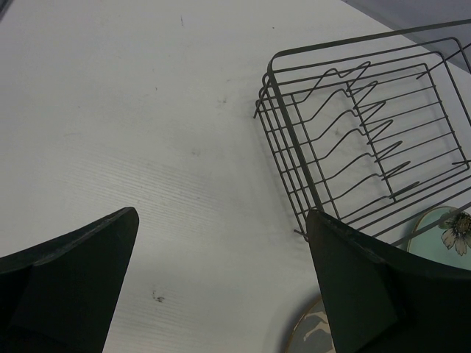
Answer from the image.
In the left-right direction, the round grey plate seen at (310, 337) is displaced from the claw by 110 millimeters to the right.
The round grey plate seen at (310, 337) sits 381 millimeters from the camera.
